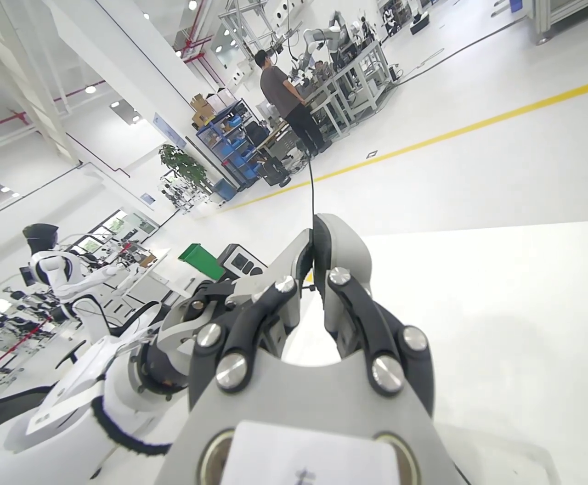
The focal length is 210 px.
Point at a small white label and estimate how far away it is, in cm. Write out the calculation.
Pixel: (266, 453)
Edges: (229, 453), (394, 453)
Span in pixels = 394 − 229 = 165 px
Real span ≈ 3.6 cm
Depth = focal length × real span / span in pixels = 210 × 3.6 / 165 = 4.6 cm
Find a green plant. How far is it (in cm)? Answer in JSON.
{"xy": [174, 159], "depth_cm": 494.0}
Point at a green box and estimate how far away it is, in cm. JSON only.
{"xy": [196, 256], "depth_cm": 232.8}
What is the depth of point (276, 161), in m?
3.883
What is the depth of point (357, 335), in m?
0.072
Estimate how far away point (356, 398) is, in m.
0.055
